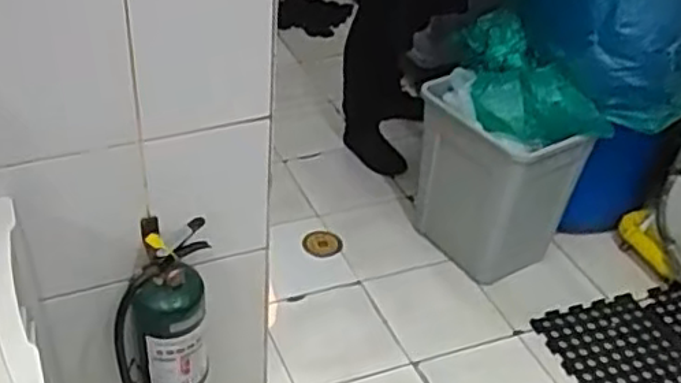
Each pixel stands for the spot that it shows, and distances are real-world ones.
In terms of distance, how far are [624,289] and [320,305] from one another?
0.806 meters

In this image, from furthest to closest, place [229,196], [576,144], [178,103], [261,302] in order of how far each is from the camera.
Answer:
[576,144]
[261,302]
[229,196]
[178,103]

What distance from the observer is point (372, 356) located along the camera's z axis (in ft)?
6.295

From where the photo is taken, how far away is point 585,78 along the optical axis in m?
1.962

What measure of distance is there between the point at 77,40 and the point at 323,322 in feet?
3.657

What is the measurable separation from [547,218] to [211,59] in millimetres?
1188

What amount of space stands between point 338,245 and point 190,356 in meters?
0.874

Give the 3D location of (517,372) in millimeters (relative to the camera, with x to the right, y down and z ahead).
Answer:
(435, 452, 1969)

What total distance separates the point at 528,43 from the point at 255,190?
38.37 inches

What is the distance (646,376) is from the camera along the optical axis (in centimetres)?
195.2

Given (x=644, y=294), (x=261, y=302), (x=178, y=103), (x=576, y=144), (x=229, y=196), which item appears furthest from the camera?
(x=644, y=294)

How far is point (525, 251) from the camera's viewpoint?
2.170 metres

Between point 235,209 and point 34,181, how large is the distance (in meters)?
0.367

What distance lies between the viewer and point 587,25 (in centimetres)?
190.9

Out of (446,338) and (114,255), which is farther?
(446,338)

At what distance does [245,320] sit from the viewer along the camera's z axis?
1.615 m

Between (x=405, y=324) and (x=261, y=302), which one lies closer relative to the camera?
(x=261, y=302)

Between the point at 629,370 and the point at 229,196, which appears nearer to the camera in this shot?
the point at 229,196

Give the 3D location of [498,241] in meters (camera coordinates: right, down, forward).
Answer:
(0.422, 0.138, 2.166)

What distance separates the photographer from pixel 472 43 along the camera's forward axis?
7.054 feet

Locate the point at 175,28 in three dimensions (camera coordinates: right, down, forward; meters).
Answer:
(-0.248, -0.245, 1.159)

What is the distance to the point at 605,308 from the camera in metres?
2.103

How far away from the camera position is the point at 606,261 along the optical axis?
7.292 feet
